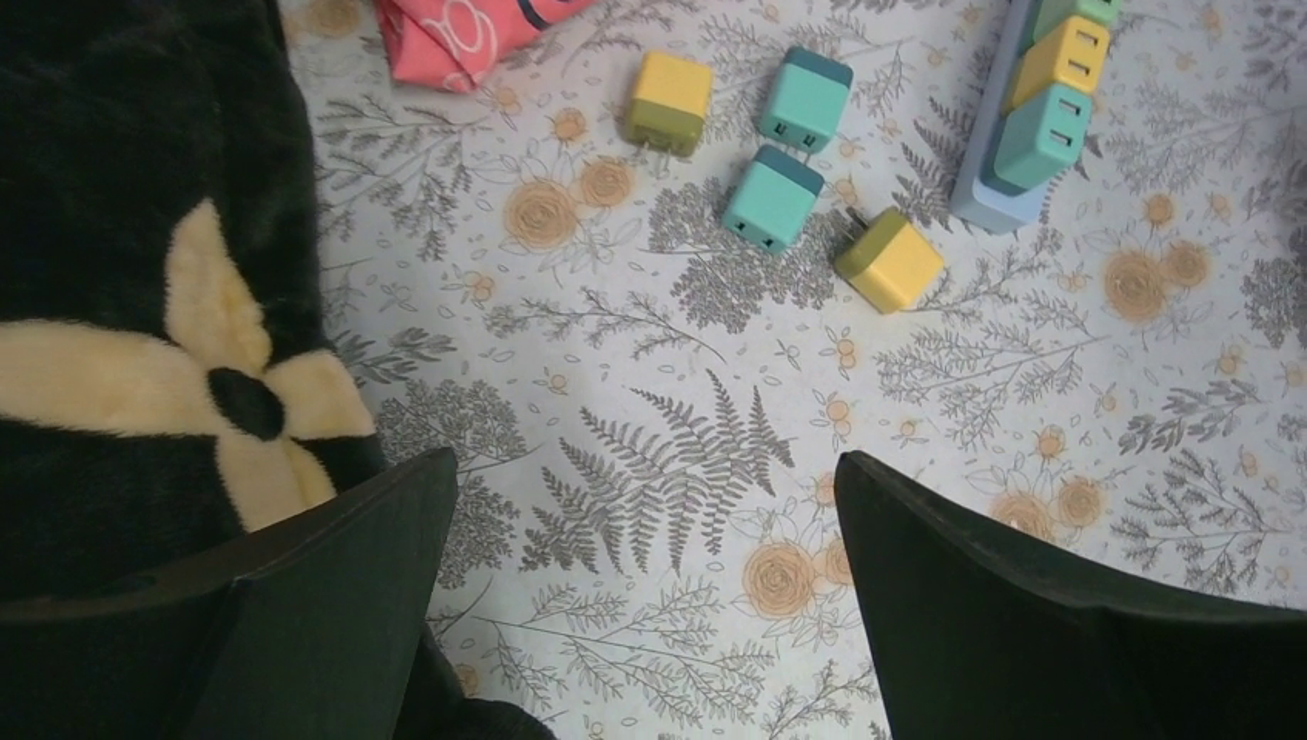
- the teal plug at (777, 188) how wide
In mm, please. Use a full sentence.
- The real width of the teal plug at (777, 188) is roughly 41 mm.
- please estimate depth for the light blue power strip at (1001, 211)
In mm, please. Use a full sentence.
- By my estimate, the light blue power strip at (1001, 211) is 373 mm from the camera.
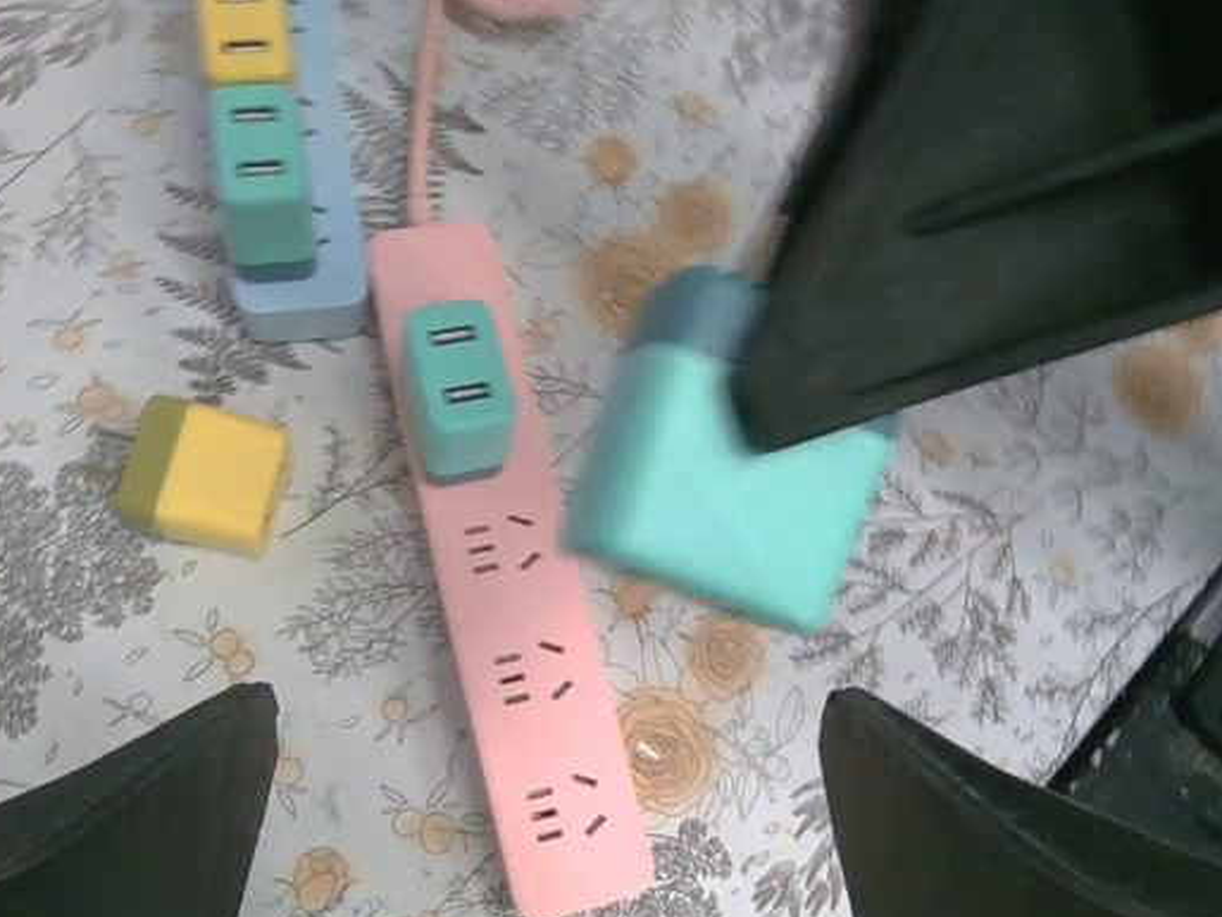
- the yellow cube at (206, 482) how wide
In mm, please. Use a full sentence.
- The real width of the yellow cube at (206, 482) is roughly 46 mm.
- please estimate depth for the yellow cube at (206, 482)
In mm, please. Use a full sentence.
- By my estimate, the yellow cube at (206, 482) is 316 mm from the camera.
